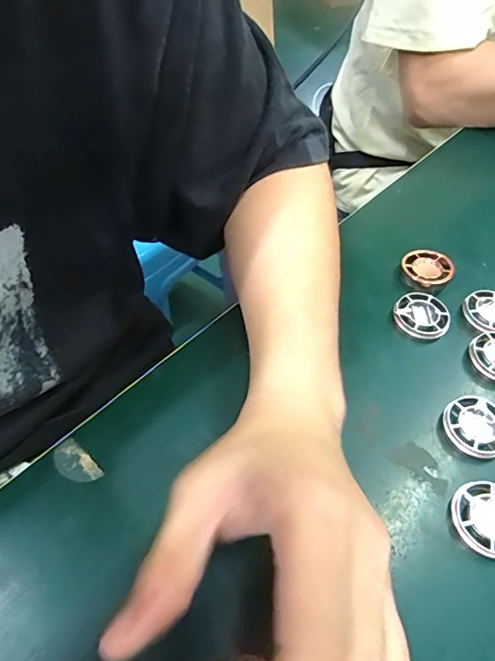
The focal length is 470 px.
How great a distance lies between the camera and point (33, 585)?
22.8cm

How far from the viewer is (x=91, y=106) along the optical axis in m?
0.247

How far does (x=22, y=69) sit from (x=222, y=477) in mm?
200

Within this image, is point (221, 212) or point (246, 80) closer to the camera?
point (246, 80)

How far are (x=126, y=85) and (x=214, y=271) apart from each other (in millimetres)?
958

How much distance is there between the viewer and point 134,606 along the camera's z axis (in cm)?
14.6

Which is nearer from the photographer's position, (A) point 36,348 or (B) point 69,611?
(B) point 69,611

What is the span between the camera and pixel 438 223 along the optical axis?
1.387 ft

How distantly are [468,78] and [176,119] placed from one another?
0.361 metres

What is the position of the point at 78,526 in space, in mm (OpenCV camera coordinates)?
(-87, 102, 244)

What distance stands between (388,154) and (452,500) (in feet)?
1.871

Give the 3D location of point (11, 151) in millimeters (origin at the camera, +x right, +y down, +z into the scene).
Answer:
(-118, -89, 244)

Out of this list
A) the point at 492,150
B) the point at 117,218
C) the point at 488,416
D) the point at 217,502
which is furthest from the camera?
the point at 492,150

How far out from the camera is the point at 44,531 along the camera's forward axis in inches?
9.63

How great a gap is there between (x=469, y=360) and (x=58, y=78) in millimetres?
293

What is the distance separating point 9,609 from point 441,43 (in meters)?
0.584

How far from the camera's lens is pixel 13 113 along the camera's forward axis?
231 millimetres

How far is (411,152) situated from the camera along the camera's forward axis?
67.2 cm

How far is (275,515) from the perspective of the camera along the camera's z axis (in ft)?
0.492

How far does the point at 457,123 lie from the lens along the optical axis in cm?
51.0

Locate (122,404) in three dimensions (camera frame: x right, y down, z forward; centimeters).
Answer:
(-7.6, 4.6, 28.8)

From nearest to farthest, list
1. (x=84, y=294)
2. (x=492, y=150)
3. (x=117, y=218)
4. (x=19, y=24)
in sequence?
(x=19, y=24) → (x=117, y=218) → (x=84, y=294) → (x=492, y=150)

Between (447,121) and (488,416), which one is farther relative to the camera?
(447,121)
